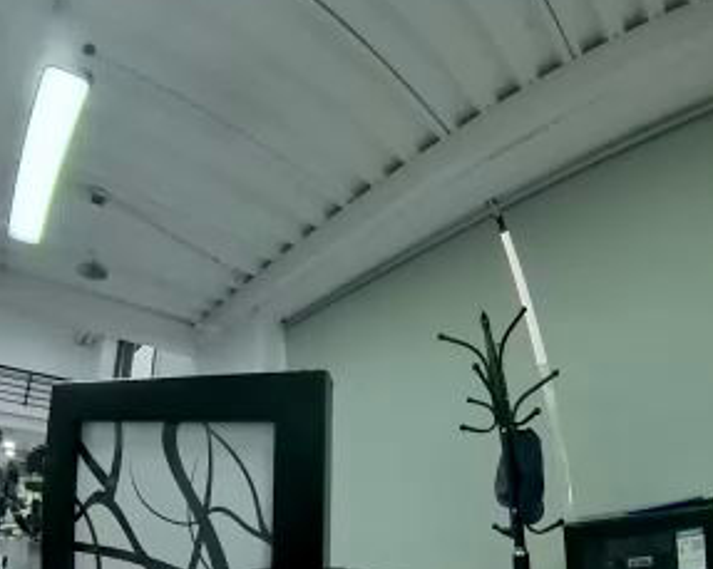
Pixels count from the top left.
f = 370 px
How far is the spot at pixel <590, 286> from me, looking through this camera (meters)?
1.51

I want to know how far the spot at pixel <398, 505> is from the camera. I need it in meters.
1.63

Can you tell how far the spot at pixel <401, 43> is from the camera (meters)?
1.57

